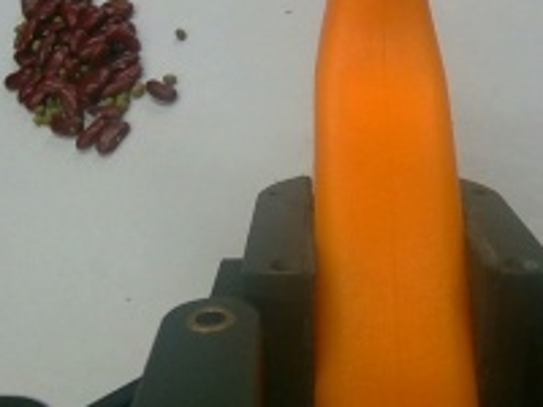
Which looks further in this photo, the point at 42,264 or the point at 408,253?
the point at 42,264

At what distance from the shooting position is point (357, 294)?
2.95 inches

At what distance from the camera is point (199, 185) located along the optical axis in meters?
0.22

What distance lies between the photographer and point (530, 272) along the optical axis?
7.1 cm

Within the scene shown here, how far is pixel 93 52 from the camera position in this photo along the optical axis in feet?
0.86

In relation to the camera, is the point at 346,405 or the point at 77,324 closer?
the point at 346,405

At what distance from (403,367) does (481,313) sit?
0.01 metres

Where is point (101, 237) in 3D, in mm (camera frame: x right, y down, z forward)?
(-59, 12, 215)

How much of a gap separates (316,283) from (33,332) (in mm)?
151

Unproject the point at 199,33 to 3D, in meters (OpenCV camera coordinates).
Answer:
(-0.030, -0.073, 0.263)

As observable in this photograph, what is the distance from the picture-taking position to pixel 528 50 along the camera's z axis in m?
0.21

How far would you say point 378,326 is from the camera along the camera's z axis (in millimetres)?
74

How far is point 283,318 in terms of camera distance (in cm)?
7.5

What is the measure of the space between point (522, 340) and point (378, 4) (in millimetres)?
48

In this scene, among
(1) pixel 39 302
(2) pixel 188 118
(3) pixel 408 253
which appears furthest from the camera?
(2) pixel 188 118

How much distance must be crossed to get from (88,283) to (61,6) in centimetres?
14.7

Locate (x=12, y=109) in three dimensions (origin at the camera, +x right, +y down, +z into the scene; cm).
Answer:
(-10.8, -3.9, 26.3)

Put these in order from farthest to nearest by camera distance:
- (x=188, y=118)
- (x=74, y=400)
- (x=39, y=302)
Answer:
1. (x=188, y=118)
2. (x=39, y=302)
3. (x=74, y=400)

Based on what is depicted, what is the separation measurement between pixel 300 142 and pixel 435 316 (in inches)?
5.81

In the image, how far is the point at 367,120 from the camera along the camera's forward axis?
0.249 feet

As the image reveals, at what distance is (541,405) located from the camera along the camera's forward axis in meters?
0.07

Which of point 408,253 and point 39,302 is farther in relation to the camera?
point 39,302
